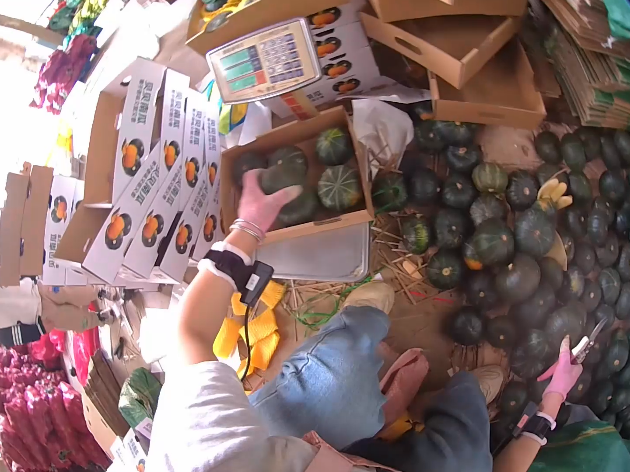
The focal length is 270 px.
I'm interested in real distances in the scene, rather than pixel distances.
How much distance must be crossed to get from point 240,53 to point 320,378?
0.565m

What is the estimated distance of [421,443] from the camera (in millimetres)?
253

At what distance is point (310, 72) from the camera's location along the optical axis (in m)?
0.429

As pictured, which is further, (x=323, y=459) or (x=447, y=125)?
(x=447, y=125)

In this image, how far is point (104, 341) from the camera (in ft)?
3.636

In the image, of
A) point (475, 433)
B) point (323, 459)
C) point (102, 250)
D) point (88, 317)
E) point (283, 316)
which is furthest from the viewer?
point (88, 317)

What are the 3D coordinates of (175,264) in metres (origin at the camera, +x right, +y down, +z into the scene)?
(-0.336, 0.067, 0.585)

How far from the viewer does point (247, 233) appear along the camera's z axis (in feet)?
1.373

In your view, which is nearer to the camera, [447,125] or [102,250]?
[102,250]

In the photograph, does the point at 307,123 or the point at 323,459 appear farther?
the point at 307,123

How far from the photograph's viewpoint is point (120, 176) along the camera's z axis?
0.433 m

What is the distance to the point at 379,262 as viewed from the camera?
0.663 metres

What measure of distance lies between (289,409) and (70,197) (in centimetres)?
84.8

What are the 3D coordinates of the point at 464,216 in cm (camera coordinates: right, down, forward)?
(34.7, -4.7, 55.3)

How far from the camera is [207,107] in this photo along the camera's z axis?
699 mm

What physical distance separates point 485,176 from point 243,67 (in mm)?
556

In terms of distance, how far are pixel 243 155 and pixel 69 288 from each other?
1020 mm

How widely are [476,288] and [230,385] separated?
549 millimetres

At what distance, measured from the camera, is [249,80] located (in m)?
0.467

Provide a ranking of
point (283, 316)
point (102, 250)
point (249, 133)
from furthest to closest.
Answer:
point (249, 133) > point (283, 316) > point (102, 250)

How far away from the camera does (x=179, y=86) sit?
0.550 m

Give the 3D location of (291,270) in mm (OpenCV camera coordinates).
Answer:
(-59, 86, 659)

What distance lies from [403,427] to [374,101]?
82.7 centimetres
